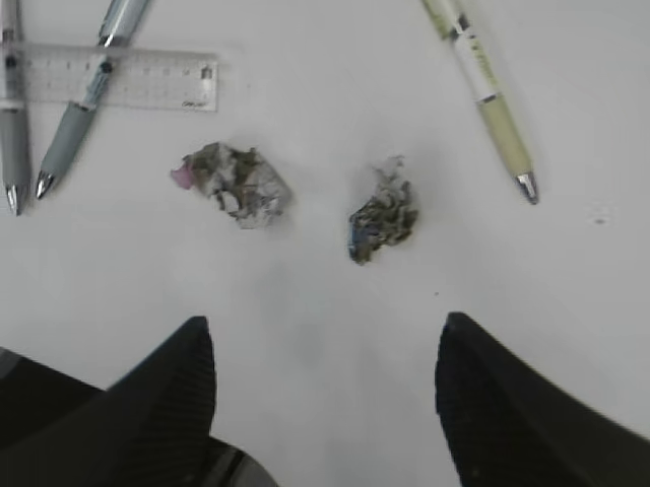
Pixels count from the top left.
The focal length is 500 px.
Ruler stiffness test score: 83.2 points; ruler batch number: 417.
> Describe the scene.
Two crumpled scraps, which look like foil or wrappers, lie near the middle of a pale surface. Two grey pens and a clear ruler are at the upper left, and a yellow-green and white pen is at the upper right. Dark gripper fingers reach in from the bottom edge.
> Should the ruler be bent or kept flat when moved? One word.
Flat
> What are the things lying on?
They are lying on a plain, pale white or grey surface.
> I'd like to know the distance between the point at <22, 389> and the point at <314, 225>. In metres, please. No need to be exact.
Approx. 0.18 metres
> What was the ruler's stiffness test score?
83.2 points
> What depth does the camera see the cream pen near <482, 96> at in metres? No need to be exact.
Approx. 0.23 metres
